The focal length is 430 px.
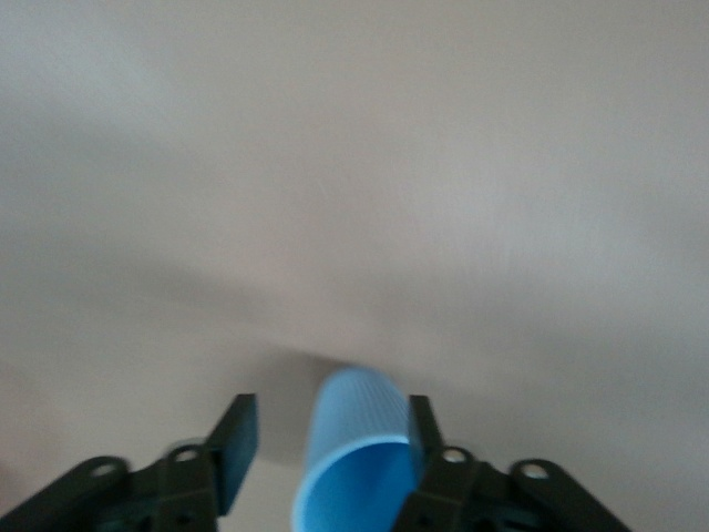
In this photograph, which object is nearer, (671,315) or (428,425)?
(428,425)

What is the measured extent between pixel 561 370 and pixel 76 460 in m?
0.344

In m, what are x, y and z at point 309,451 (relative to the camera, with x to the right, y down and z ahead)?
(-0.024, 0.088, 0.209)

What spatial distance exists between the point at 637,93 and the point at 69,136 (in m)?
0.360

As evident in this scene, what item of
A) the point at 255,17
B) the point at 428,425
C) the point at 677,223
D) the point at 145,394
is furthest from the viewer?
the point at 677,223

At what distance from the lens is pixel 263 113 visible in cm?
26.0

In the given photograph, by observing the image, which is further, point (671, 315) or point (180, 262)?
point (671, 315)

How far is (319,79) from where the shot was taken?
0.852ft

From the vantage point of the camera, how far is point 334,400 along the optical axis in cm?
25.0

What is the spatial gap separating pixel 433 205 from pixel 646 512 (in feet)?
1.018

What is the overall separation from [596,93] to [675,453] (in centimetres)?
28.6

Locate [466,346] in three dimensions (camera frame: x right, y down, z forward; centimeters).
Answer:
(7.7, 5.3, 30.3)

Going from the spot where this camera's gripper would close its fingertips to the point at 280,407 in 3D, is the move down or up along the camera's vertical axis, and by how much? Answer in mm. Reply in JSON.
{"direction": "down", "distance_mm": 32}

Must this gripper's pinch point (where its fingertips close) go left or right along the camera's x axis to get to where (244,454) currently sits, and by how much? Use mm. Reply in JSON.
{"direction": "left", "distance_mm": 28}

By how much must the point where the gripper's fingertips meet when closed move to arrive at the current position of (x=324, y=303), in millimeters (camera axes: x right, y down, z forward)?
(-12, -41, 121)

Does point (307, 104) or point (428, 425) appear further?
point (307, 104)

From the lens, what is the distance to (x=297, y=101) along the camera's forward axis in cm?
26.1

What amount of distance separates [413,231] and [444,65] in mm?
105

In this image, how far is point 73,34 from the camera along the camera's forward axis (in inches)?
9.47

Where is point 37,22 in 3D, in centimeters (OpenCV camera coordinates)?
(-17.8, -13.8, 23.7)

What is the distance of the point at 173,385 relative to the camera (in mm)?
284

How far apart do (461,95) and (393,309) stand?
14.5cm

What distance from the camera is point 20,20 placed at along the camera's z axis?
237 mm

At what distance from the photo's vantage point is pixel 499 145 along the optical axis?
0.280m

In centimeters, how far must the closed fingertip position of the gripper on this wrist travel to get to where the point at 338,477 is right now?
9.0

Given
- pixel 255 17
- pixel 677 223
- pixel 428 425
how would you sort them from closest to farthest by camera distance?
pixel 428 425 < pixel 255 17 < pixel 677 223

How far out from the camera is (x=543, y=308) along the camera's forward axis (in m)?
0.304
